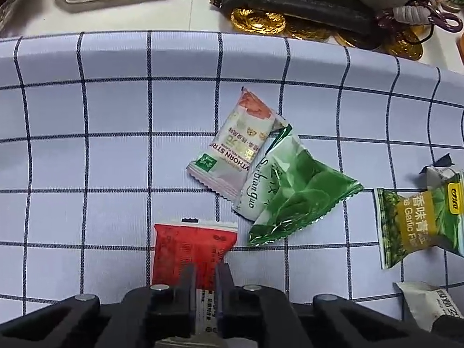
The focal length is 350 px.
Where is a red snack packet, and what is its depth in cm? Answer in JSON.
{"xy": [201, 243], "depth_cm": 18.6}
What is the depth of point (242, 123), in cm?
18.8
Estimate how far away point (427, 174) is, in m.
0.184
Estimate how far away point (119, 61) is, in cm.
17.9
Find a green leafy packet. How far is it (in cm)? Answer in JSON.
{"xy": [437, 216], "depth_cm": 16.6}
